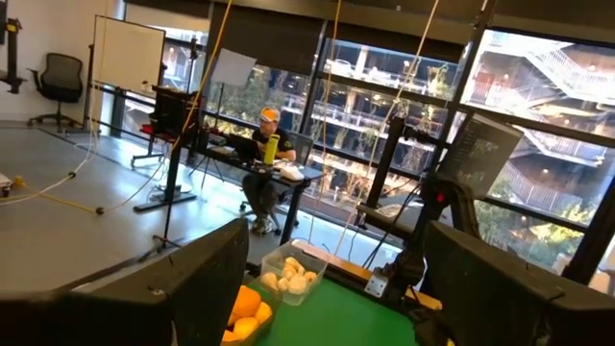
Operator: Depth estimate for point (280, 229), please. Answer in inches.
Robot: Around 121.6 in
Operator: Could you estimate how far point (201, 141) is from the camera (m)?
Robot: Around 2.484 m
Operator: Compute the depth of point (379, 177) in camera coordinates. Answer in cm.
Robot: Around 129.5 cm
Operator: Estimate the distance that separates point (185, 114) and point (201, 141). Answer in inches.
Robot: Around 9.3 in
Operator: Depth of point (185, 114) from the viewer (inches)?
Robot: Around 95.5 in
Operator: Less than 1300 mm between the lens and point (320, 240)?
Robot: Nope
